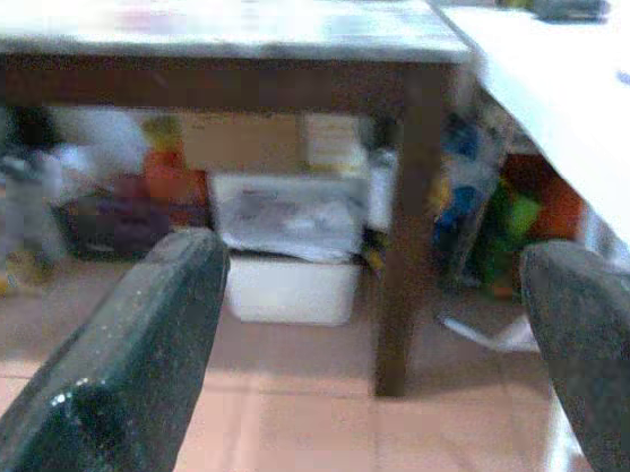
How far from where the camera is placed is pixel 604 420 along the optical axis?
7.4 cm

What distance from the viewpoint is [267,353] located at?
1054 millimetres

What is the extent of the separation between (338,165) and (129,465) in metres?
1.15

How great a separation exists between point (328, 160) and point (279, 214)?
22.6 cm

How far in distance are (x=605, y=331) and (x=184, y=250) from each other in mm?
73

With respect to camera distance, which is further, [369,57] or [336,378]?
[336,378]

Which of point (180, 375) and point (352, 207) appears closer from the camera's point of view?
point (180, 375)

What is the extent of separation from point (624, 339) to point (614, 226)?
268 millimetres

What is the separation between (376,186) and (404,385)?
0.45 m

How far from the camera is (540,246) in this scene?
0.10 metres

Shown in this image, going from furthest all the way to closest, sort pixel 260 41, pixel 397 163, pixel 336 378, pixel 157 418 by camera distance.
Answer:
1. pixel 336 378
2. pixel 397 163
3. pixel 260 41
4. pixel 157 418

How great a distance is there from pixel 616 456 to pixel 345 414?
3.028 ft

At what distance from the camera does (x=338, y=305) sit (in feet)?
3.50

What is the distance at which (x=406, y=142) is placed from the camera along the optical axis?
24.67 inches

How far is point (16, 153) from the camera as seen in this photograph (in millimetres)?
1315

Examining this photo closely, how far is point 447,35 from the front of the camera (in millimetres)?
576

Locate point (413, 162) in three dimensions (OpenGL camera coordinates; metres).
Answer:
(0.140, 0.105, -0.643)

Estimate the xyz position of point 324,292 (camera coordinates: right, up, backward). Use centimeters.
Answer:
(2.2, -12.8, -104.3)

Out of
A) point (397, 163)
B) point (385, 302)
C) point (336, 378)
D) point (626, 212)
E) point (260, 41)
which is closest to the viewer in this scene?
point (626, 212)

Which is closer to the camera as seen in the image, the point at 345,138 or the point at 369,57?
the point at 369,57

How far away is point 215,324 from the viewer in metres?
0.10

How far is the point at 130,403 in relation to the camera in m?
0.06

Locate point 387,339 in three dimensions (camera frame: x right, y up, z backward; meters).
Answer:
(0.137, -0.193, -0.857)
